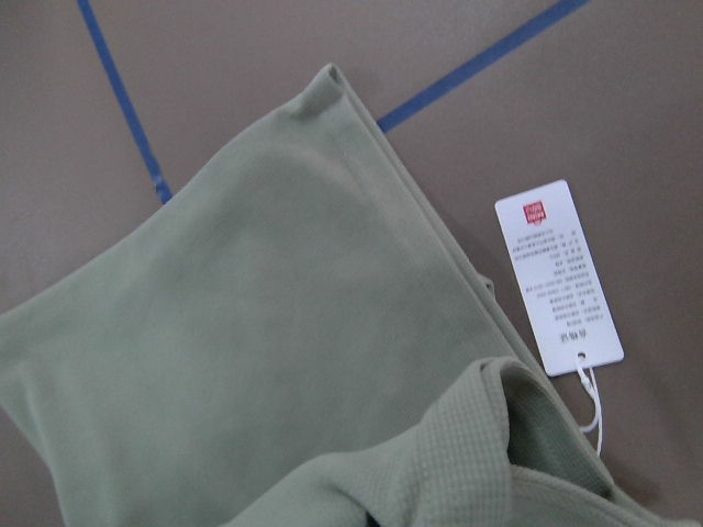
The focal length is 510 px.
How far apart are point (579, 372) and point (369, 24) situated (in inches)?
9.54

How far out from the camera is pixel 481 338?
11.15 inches

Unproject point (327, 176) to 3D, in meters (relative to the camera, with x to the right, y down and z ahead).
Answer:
(-0.016, -0.054, 0.321)

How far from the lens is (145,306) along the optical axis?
1.177ft

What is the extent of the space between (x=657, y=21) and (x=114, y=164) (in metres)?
0.365

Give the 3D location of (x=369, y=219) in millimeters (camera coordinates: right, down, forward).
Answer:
(10, -26, 311)

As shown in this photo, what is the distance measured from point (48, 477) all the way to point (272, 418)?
19.2 centimetres

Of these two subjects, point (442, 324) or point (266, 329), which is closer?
point (442, 324)

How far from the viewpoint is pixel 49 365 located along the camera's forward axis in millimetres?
381

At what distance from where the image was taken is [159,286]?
35.6 cm

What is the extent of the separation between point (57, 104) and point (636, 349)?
0.445m

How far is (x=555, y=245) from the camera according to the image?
0.278 m

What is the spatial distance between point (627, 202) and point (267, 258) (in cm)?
21.3

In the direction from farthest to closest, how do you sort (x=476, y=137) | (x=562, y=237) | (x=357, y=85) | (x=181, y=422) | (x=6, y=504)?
(x=6, y=504) → (x=181, y=422) → (x=357, y=85) → (x=476, y=137) → (x=562, y=237)

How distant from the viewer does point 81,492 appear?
36.6 centimetres

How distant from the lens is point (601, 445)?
10.28 inches

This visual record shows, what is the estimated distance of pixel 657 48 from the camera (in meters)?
0.272

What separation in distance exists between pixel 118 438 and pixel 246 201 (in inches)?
7.58

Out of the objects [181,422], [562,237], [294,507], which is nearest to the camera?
[294,507]

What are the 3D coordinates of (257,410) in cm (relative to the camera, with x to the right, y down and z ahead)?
(-6.2, 9.6, 32.8)

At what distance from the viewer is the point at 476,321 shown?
0.284 m

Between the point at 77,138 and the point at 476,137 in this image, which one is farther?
the point at 77,138

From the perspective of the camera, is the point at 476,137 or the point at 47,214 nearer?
the point at 476,137
